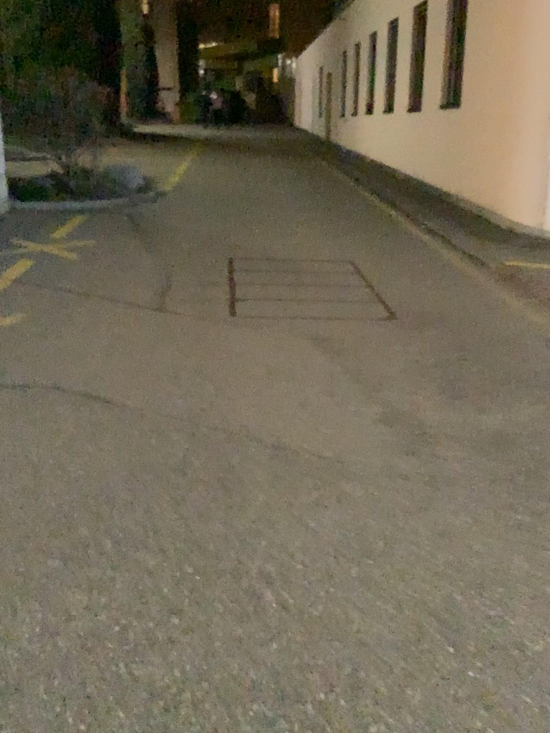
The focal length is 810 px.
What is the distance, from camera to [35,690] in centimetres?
201

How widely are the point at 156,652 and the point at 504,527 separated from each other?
1349 millimetres

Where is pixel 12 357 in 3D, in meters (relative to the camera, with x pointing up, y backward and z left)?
(0.05, -4.43, 1.41)

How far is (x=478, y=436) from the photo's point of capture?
364 cm

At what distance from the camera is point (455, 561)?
2.64 m

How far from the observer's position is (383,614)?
7.70 feet

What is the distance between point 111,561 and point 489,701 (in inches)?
48.2

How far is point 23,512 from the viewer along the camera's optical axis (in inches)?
112

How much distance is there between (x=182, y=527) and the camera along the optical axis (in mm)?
2793

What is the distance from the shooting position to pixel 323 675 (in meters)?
2.09

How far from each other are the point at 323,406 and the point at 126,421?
95cm

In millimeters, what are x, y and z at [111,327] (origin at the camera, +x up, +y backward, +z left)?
(239, -5016, 1000)

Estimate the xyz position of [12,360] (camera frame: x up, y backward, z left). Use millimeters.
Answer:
(27, -4371, 1392)

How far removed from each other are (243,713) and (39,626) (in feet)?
2.19

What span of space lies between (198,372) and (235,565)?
1.88m

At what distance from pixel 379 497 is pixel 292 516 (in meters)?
0.37

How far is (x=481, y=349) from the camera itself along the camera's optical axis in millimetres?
4964

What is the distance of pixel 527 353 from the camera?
4923mm
